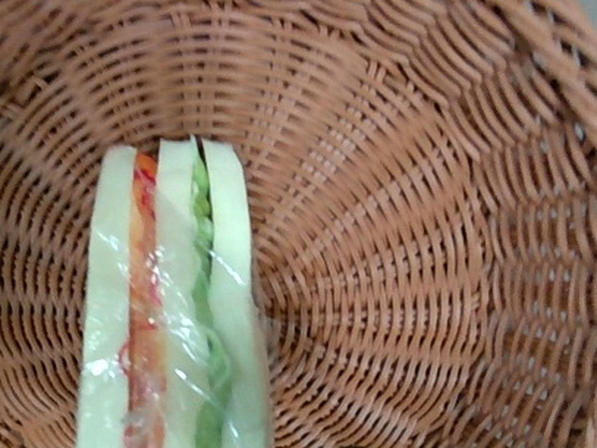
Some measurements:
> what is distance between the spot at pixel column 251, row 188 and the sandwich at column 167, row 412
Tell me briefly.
It comes to 97 mm.
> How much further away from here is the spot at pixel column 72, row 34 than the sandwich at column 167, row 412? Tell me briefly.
Estimated 60 mm.
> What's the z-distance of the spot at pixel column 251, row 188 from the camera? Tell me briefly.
Somewhere near 214 mm.
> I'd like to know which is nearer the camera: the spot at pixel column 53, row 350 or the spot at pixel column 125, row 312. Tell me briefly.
It looks like the spot at pixel column 125, row 312 is nearer.
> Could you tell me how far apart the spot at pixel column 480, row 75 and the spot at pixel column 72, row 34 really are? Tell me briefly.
Around 138 mm.
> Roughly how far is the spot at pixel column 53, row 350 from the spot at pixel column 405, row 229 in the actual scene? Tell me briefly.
It's about 149 mm.
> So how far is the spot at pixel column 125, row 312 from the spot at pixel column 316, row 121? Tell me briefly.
Best guess: 98 mm.
